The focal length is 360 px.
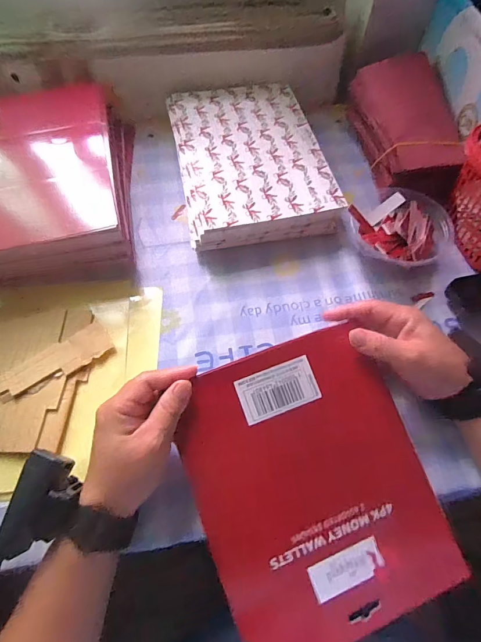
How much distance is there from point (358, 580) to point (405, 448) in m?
0.115

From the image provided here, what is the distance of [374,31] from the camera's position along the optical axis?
513 millimetres

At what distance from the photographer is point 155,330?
408 millimetres

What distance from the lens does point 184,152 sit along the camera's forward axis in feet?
1.563

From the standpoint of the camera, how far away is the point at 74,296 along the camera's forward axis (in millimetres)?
422

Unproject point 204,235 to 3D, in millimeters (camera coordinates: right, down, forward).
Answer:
(-41, -99, 424)

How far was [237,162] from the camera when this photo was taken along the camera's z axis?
47.0 cm

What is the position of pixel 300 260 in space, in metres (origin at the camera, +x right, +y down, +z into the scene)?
(0.075, -0.075, 0.453)

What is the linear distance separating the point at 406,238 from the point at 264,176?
0.188 metres

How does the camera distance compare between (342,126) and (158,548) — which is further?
(342,126)

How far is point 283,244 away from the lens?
459 millimetres

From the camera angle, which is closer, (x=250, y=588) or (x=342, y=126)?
(x=250, y=588)

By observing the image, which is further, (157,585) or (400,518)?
(157,585)

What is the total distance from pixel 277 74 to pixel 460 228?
14.84 inches

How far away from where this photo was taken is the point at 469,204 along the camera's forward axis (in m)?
0.426

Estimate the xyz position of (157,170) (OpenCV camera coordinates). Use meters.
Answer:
(-0.119, -0.217, 0.524)

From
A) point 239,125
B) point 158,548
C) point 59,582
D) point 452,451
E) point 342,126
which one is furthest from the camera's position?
point 342,126

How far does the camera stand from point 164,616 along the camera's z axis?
0.433 metres

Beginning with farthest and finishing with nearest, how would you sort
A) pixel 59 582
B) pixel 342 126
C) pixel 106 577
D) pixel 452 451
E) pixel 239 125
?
1. pixel 342 126
2. pixel 239 125
3. pixel 452 451
4. pixel 106 577
5. pixel 59 582

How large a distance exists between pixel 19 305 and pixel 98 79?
1.079 ft

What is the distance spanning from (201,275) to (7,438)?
10.26 inches

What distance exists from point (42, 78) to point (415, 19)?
52.3 centimetres

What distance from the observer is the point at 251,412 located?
1.046 feet
